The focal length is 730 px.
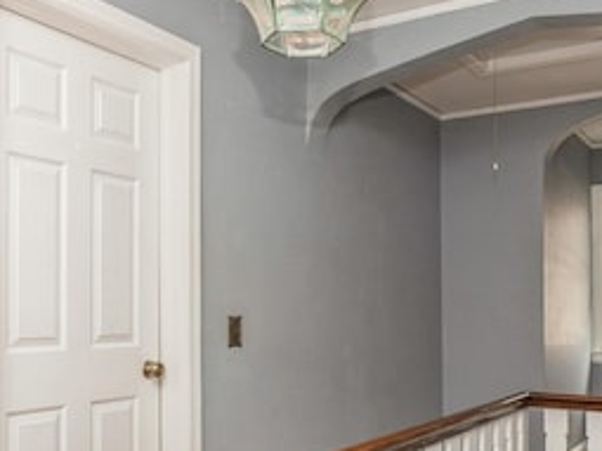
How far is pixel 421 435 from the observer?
2034 millimetres

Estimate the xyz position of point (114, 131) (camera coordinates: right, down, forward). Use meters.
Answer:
(-0.64, -0.32, 2.60)

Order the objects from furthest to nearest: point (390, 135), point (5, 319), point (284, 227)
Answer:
point (390, 135) > point (284, 227) > point (5, 319)

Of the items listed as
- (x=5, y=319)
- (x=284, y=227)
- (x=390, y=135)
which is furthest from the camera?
(x=390, y=135)

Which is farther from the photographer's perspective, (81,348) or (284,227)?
(284,227)

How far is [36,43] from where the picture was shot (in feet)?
7.73

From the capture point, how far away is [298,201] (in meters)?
3.38

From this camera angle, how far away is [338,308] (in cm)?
364

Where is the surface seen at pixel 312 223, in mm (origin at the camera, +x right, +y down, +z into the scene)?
(59, 1, 3463)

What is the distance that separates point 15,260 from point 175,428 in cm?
88

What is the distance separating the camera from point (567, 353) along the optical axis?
507 cm

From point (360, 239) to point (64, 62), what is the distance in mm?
1872

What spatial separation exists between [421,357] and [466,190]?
1172 mm

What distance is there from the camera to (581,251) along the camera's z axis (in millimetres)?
5594

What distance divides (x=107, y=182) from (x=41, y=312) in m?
0.52

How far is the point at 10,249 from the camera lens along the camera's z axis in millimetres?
2178

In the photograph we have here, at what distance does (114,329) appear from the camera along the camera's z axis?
252 cm

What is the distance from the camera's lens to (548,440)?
2.92m

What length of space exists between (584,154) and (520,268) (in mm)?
1657

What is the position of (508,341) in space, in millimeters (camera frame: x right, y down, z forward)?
(1336, 752, 4590)

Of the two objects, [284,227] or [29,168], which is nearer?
[29,168]

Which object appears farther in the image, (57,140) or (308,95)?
(308,95)

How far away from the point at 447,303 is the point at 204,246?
247cm
